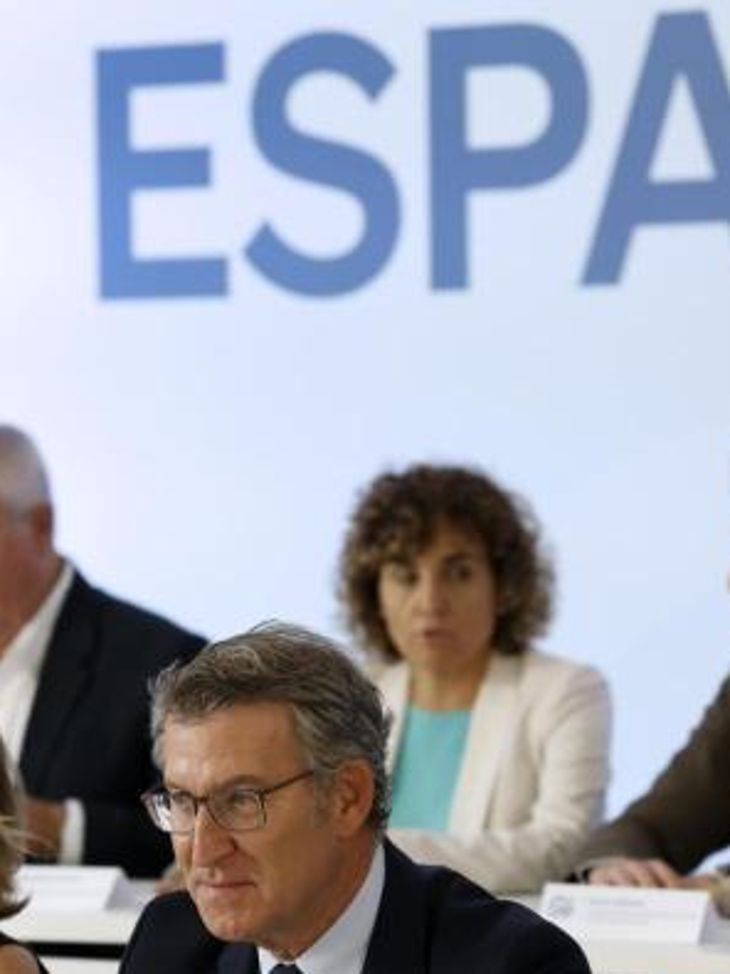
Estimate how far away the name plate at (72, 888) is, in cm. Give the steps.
Edges: (15, 881), (129, 884)
Physical size ~ 18.0 cm
Size in the image = sqrt((129 - 15)**2 + (884 - 881)**2) = 114 px
Focal length ~ 6140 px
Distance from the camera = focal length * physical size / size in the image = 6140 * 18.0 / 114 = 969.5 cm
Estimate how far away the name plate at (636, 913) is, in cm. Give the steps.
Edges: (537, 908), (714, 917)
Physical size ~ 25.4 cm
Size in the image = sqrt((714 - 537)**2 + (917 - 908)**2) = 177 px
Distance from the camera = focal length * physical size / size in the image = 6140 * 25.4 / 177 = 881.1 cm
